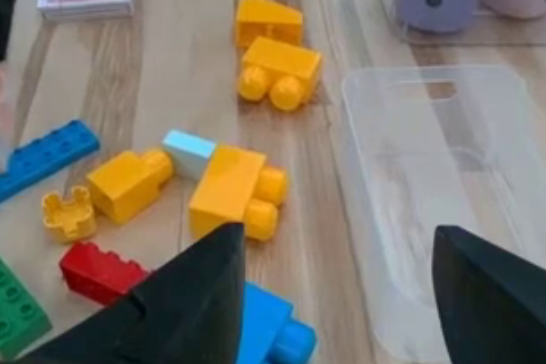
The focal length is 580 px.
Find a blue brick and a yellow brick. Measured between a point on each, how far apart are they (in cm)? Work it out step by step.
Blue brick: at (38, 160), depth ≈ 44.6 cm
Yellow brick: at (129, 178), depth ≈ 41.3 cm
Offset in the image plane ≈ 8.0 cm
Depth offset = 44.6 − 41.3 = 3.3 cm
Distance = √(offset in the image plane² + depth offset²) = √(8.0² + 3.3²) = 8.7 cm
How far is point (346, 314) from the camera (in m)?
0.383
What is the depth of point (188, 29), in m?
0.591
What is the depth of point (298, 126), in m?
0.502
